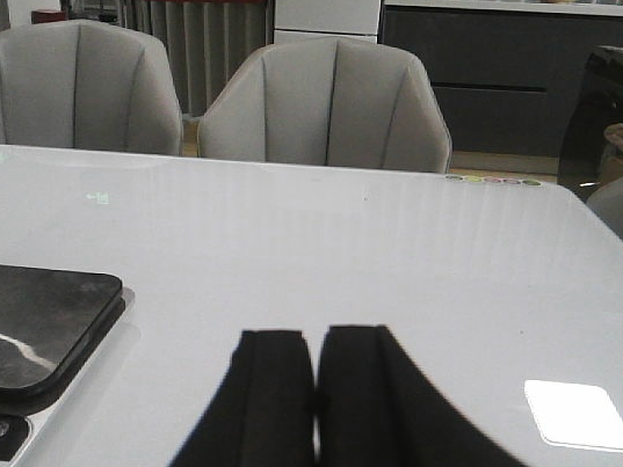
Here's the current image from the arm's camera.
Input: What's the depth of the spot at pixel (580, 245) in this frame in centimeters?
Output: The camera is 66.2 cm from the spot at pixel (580, 245).
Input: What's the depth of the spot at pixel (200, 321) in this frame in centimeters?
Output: The camera is 47.8 cm from the spot at pixel (200, 321).
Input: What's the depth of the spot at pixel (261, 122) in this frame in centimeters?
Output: The camera is 114.7 cm from the spot at pixel (261, 122).
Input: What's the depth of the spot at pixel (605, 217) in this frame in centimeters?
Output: The camera is 75.7 cm from the spot at pixel (605, 217).
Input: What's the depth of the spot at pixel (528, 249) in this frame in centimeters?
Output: The camera is 64.2 cm from the spot at pixel (528, 249).
